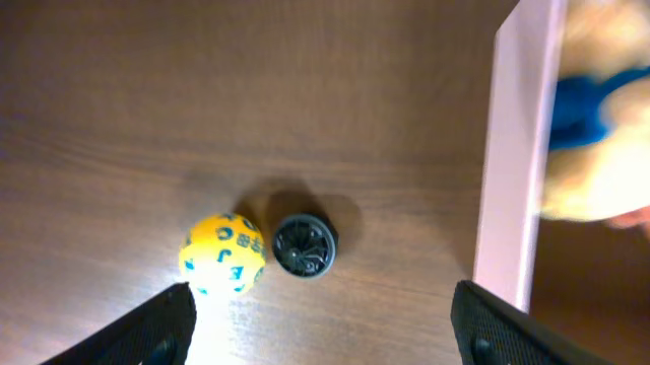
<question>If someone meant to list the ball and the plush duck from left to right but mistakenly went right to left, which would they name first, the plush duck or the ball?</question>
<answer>the plush duck</answer>
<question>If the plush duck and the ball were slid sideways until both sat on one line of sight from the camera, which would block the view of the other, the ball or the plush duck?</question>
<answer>the plush duck</answer>
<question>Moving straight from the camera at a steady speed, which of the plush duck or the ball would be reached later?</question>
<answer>the ball</answer>
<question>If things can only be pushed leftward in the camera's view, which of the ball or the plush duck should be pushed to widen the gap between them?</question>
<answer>the ball</answer>
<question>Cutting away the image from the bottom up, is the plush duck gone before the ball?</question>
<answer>no</answer>
